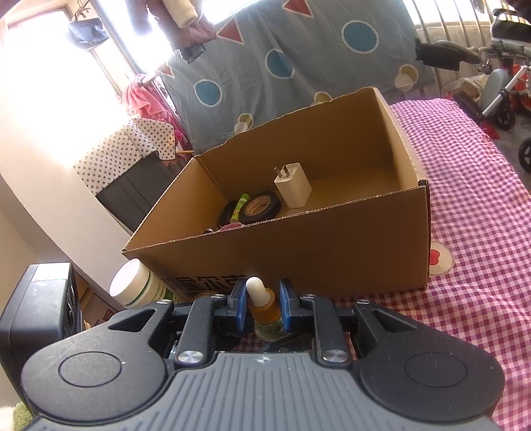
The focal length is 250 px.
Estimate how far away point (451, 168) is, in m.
0.236
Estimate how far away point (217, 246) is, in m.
0.183
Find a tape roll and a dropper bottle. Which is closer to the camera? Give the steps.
Tape roll: pixel (262, 207), depth ≈ 37.0 cm
Dropper bottle: pixel (264, 307), depth ≈ 13.4 cm
Depths: 13.4 < 37.0
Closer: dropper bottle
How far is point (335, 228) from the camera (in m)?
0.141
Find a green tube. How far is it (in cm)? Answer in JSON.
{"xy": [244, 198], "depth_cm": 40.4}
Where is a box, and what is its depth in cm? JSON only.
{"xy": [358, 237], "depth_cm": 14.3}
